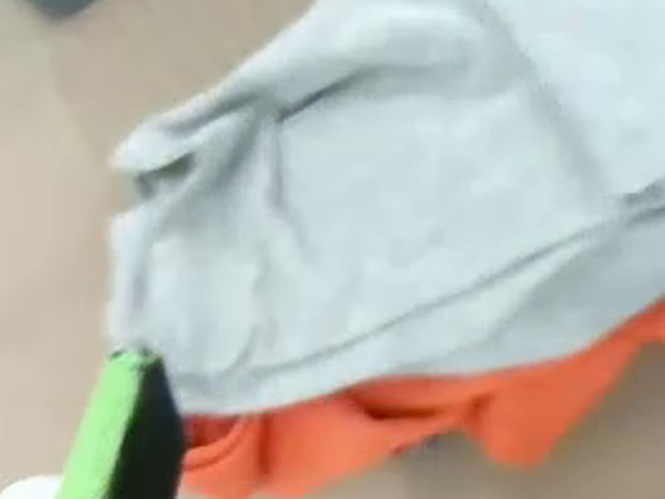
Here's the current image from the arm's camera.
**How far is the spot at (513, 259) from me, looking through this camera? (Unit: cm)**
30.7 cm.

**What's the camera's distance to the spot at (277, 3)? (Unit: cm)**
46.6 cm.

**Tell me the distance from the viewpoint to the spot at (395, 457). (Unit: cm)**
40.7 cm.

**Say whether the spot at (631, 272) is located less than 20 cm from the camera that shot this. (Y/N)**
N.

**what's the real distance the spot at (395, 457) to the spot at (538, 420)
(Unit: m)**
0.088 m.

